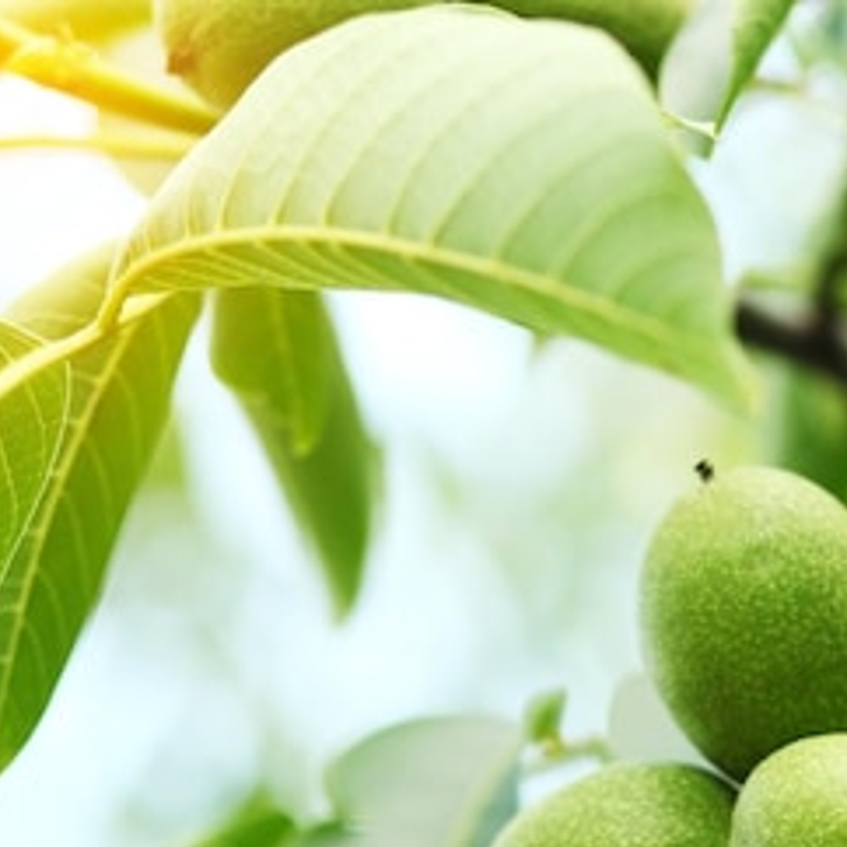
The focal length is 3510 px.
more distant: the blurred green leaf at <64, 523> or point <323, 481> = point <323, 481>
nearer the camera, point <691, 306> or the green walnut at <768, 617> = point <691, 306>
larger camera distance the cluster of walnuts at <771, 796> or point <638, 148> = the cluster of walnuts at <771, 796>
